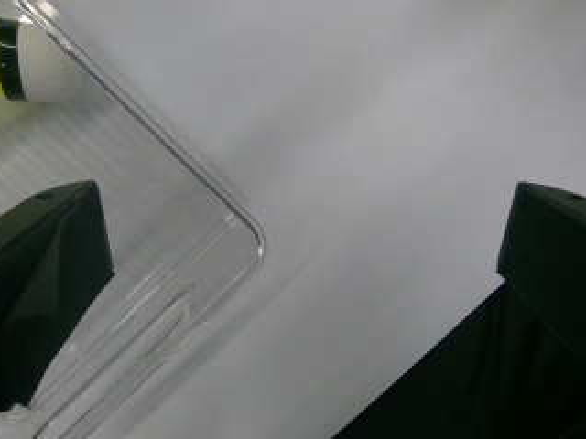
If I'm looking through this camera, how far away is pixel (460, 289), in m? 0.215 metres.
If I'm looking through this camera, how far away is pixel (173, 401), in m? 0.197 metres.
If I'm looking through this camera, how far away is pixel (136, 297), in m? 0.183 metres.
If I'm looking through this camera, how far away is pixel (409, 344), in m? 0.216 metres.
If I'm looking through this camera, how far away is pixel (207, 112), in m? 0.172 metres.
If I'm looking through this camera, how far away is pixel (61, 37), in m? 0.155 metres.
